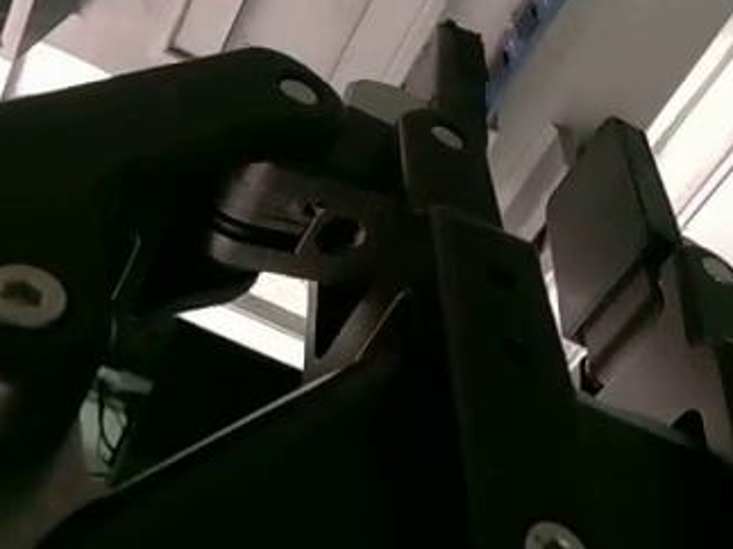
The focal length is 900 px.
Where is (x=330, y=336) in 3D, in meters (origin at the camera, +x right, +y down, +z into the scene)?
(-0.004, 0.007, 0.111)

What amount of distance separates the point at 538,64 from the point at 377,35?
4.7 centimetres

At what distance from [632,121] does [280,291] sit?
0.432ft

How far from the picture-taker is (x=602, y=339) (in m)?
0.128

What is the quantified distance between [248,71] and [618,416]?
2.26 inches

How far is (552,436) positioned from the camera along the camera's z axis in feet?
0.245

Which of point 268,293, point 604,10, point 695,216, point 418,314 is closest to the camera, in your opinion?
point 418,314

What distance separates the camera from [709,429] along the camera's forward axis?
0.305ft

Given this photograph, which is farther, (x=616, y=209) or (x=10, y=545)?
(x=616, y=209)

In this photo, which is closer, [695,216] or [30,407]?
[30,407]

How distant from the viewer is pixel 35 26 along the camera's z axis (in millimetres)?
224

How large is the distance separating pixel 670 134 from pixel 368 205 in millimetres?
186

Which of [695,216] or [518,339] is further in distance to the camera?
[695,216]

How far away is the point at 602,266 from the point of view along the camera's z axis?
13.3cm

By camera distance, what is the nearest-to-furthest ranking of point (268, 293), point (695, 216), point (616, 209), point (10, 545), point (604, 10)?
point (10, 545)
point (616, 209)
point (604, 10)
point (695, 216)
point (268, 293)

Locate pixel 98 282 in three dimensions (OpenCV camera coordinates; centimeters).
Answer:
(-2.1, 0.0, 7.5)

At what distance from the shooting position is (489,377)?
0.254 ft

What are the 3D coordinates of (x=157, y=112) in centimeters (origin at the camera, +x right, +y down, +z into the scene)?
(-2.2, -1.7, 9.5)

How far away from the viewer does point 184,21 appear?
0.794 ft

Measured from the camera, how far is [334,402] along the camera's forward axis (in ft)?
0.256

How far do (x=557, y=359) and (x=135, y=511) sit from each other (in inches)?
1.52

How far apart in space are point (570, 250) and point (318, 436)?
0.266 ft

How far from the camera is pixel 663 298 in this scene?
0.384ft
